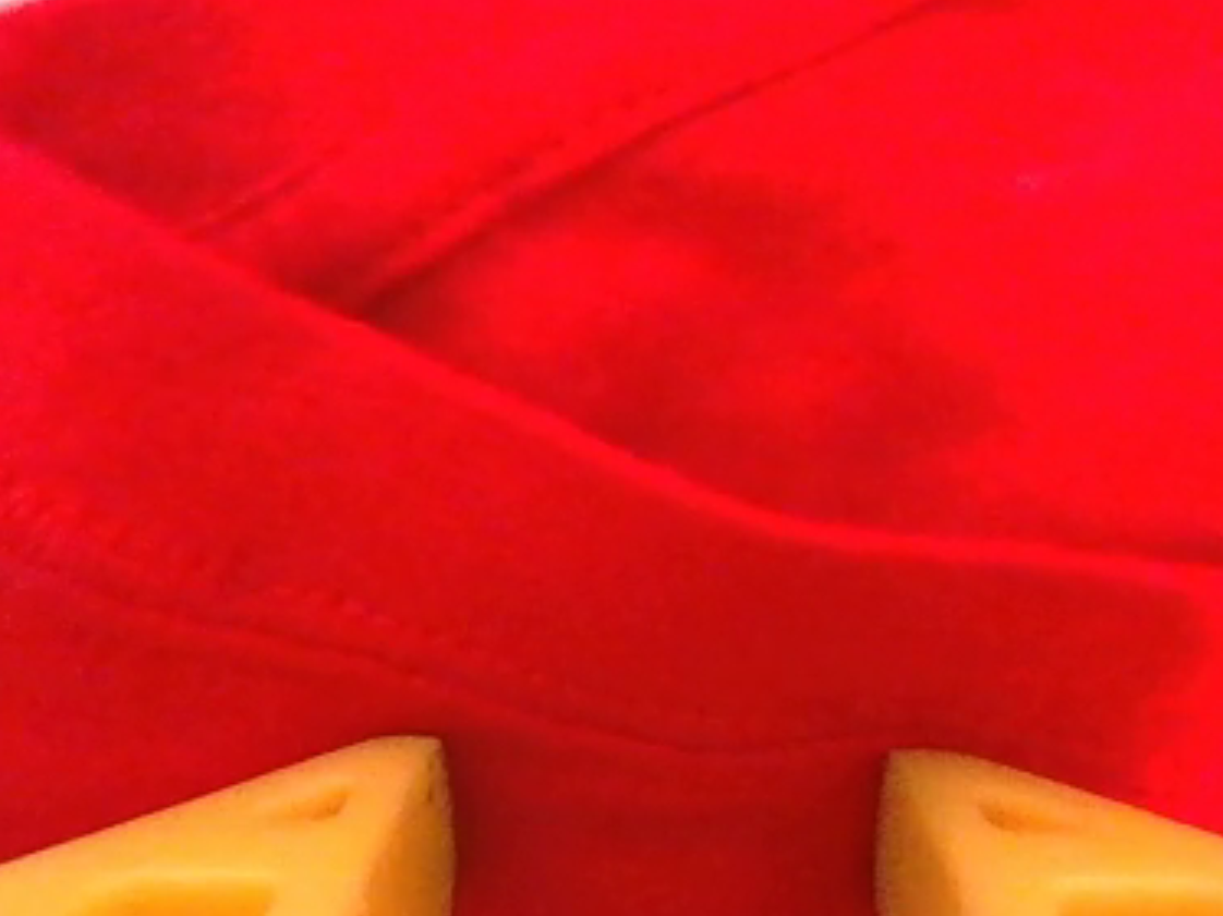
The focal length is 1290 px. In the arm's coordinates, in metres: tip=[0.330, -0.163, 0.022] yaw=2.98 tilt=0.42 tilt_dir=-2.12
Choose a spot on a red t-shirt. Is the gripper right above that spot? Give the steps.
Red t-shirt: at (1038, 332)
Spot straight below the gripper: (662, 798)
Gap right in the image ≈ 0.026 m
Gap up in the image ≈ 0.035 m
Image right, in the arm's axes = (cos(yaw), sin(yaw)) = (cos(2.98), sin(2.98)) = (-0.987, 0.161)
Image up, in the arm's axes = (-sin(yaw), cos(yaw)) = (-0.161, -0.987)
Move = gap right * image right + gap up * image up = 0.026 * (-0.987, 0.161) + 0.035 * (-0.161, -0.987) = (-0.031, -0.030) m
Target = tip + move = (0.330, -0.163) + (-0.031, -0.030) = (0.299, -0.193) m
Length of the move = sqrt((-0.031)^2 + (-0.030)^2) = 0.043 m
Lined up (within 0.02 m)? 0.043 >= 0.02, so no
